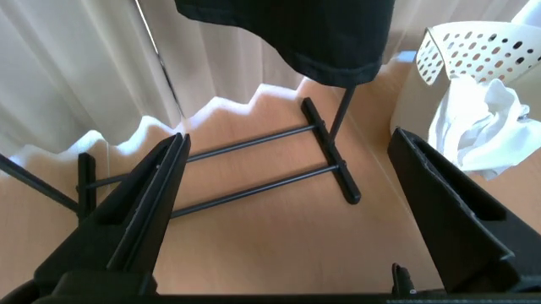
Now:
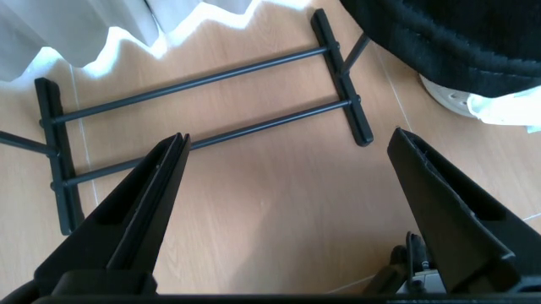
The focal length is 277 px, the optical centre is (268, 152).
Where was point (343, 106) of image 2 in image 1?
[332, 170]
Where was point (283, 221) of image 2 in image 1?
[285, 275]
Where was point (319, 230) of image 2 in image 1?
[319, 283]
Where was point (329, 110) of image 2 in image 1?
[320, 173]
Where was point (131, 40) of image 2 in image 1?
[158, 125]
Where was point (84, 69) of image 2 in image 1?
[118, 147]
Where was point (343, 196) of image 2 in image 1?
[339, 249]
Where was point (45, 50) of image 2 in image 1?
[90, 133]
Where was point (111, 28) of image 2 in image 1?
[143, 117]
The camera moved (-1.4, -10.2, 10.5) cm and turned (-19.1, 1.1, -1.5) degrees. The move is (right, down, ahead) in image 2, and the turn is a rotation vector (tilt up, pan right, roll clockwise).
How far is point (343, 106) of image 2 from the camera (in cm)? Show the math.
Match in image 1: (332, 170)
Lens distortion: small
Without the rotation = (332, 170) rotated by (19.1, -1.1, 1.5) degrees = (329, 78)
Parallax in y = 78 − 106 = -28 px
Pixels from centre = 78 − 152 = -74 px
Depth = (focal length × move down − pixels from centre × move ahead) ÷ parallax = (277 × (-10.2) − (-74) × 10.5) ÷ (-28) = (-2825.4 − (-777)) ÷ (-28) = -2048.4 ÷ (-28) = 73.2 cm
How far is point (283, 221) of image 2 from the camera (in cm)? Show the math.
Match in image 1: (285, 275)
Lens distortion: small
Without the rotation = (285, 275) rotated by (19.1, -1.1, 1.5) degrees = (277, 176)
Parallax in y = 176 − 221 = -45 px
Pixels from centre = 176 − 152 = 24 px
Depth = (focal length × move down − pixels from centre × move ahead) ÷ parallax = (277 × (-10.2) − 24 × 10.5) ÷ (-45) = (-2825.4 − 252) ÷ (-45) = -3077.4 ÷ (-45) = 68.4 cm
